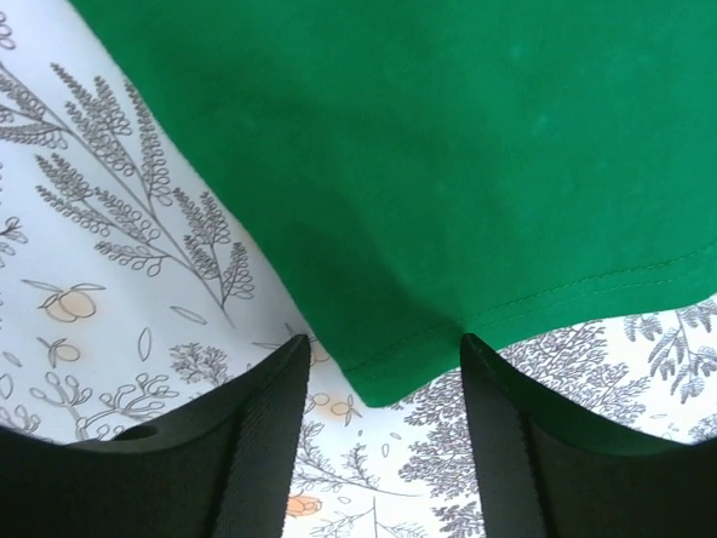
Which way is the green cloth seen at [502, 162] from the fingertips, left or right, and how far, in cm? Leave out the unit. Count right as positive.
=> 3.0
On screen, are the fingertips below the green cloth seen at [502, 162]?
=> yes
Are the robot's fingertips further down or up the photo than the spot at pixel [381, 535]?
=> up
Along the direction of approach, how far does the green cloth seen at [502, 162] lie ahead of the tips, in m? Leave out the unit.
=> 0.018
